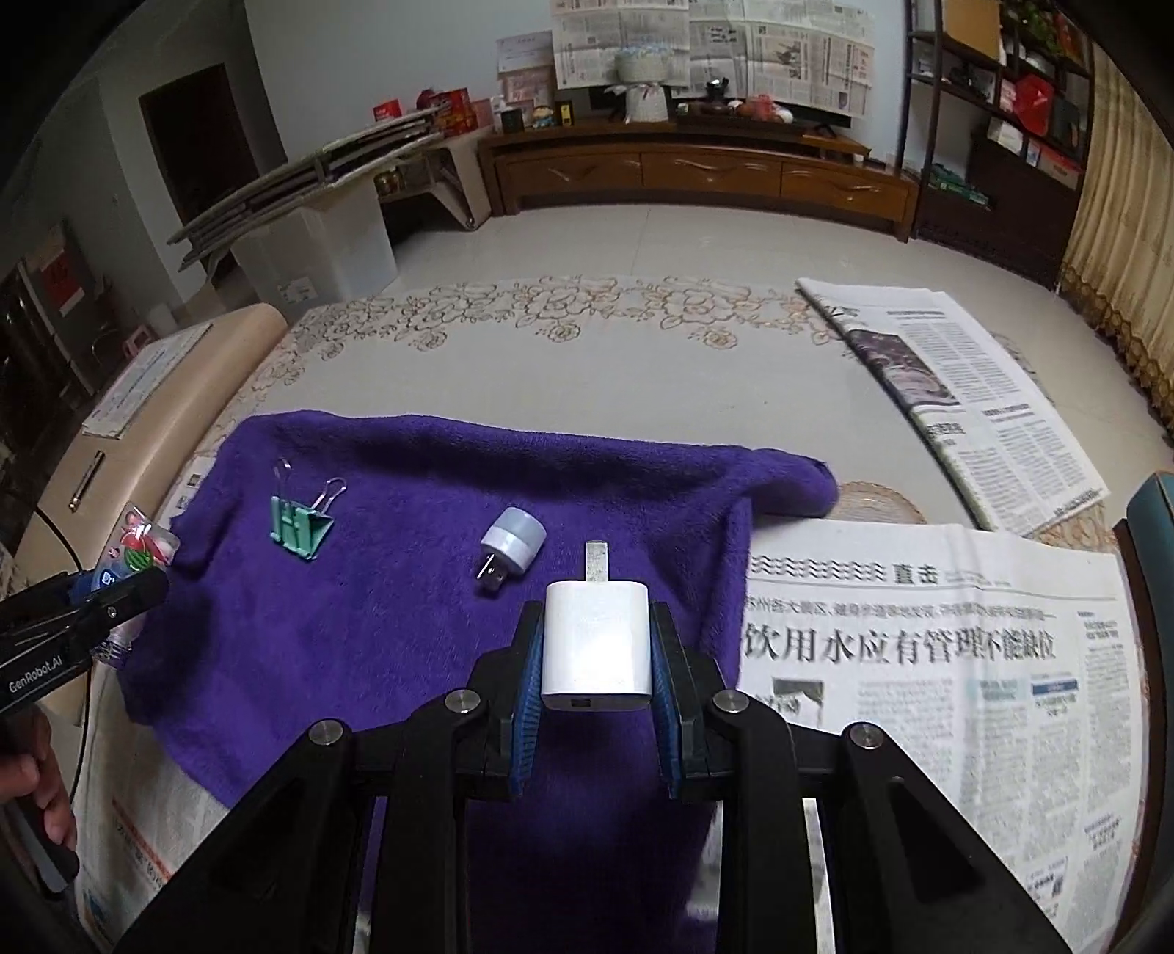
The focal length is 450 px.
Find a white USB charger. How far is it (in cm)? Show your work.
Position in the image: (596, 643)
Endpoints: (544, 627), (650, 627)
Size in pixels = 650 - 544 = 106 px
True size: about 2.4 cm
Depth = focal length * true size / size in pixels = 450 * 2.4 / 106 = 10.2 cm
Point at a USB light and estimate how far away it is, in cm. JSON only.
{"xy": [511, 544], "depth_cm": 17.9}
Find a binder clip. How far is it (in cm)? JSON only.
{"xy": [299, 522], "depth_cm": 20.4}
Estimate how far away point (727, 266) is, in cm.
118.7
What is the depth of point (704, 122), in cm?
120.4
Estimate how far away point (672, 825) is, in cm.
11.9
